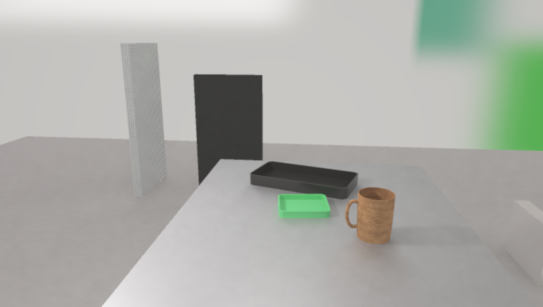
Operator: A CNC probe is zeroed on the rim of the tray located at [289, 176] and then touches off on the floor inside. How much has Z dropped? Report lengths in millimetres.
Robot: 36
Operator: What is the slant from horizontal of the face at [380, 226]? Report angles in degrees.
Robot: 88
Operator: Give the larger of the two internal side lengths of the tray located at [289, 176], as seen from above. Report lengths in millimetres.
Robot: 366
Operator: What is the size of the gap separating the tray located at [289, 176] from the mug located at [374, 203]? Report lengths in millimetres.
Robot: 222
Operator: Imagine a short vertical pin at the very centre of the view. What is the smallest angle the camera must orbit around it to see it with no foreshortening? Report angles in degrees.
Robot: 16
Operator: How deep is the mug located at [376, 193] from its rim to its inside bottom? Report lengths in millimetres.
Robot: 124
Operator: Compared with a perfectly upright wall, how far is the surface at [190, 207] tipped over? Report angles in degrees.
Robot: 90
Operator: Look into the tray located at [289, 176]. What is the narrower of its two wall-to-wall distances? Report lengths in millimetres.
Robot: 185
